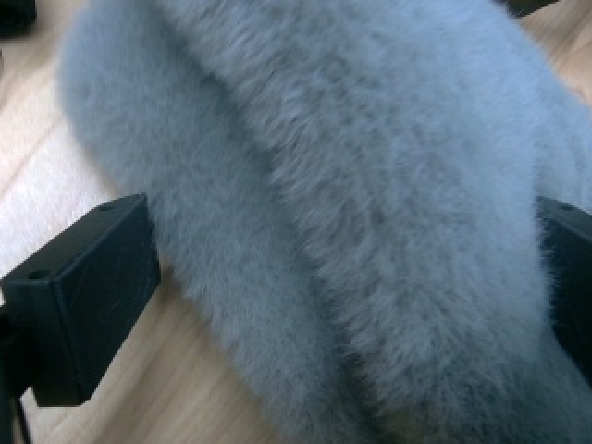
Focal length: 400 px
Ranking the grey mittens at [352, 213] and the surface at [39, 382] by distance from the camera, which comes out farther? Format: JSON
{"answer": "grey mittens at [352, 213]"}

the surface at [60, 108] further than 20 cm from cam
Format: JSON
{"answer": false}

What's the depth of the surface at [184, 193] in this frame? Use centimeters. Format: JSON
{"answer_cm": 9.4}

